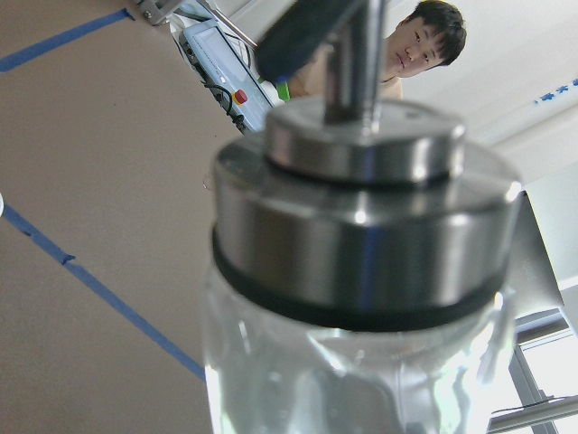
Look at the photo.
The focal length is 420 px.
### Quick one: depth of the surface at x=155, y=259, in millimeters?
Around 376 mm

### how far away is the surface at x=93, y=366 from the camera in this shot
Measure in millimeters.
Around 280 mm

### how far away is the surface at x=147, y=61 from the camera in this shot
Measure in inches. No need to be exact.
Around 20 in

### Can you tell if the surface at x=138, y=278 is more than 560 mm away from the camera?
No

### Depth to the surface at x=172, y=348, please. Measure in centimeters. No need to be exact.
Around 35 cm

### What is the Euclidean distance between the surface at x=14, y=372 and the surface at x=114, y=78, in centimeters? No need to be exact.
Around 31 cm

